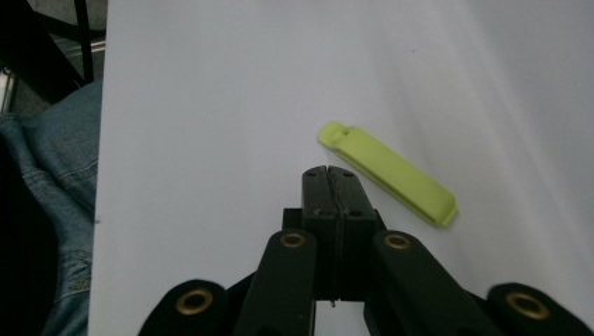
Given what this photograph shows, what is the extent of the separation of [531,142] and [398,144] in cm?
6.0

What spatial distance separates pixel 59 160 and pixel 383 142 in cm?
26.1

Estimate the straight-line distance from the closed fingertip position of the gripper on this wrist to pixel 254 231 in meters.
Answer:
0.041

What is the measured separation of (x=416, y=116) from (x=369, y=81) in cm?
3.1

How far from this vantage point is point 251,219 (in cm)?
13.7

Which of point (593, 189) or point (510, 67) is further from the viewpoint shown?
point (510, 67)

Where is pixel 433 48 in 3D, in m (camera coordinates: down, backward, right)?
(-0.065, -0.164, 0.074)

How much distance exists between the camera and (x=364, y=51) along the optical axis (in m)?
0.167

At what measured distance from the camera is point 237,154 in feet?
0.491

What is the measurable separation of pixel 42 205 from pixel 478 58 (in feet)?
1.029

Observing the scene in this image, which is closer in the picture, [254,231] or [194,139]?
[254,231]

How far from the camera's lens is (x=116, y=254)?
13.6 cm

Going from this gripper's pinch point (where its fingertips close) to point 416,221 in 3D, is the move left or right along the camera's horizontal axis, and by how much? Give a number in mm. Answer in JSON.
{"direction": "right", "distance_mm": 43}

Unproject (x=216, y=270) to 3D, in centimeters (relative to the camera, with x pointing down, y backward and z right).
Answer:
(4.4, -12.9, -3.4)

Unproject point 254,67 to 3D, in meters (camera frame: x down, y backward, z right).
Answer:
(-0.056, -0.169, -0.023)

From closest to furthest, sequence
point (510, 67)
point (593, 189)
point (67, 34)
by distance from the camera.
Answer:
point (593, 189) → point (510, 67) → point (67, 34)

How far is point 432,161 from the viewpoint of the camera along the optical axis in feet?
0.458

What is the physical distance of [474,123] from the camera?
14.5 cm

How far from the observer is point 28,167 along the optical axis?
0.241 m

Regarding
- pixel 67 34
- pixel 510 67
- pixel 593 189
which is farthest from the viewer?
pixel 67 34

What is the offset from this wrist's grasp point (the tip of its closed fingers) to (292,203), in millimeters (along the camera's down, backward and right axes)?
(10, -25, -11)

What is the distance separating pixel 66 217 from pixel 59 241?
0.018 metres

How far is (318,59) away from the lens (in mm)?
168

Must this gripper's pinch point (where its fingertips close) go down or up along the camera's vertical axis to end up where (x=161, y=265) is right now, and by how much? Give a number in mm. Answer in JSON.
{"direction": "down", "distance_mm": 36}

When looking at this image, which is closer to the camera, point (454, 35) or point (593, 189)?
point (593, 189)

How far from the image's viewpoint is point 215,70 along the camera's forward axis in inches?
6.74

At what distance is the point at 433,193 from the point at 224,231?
9.0cm
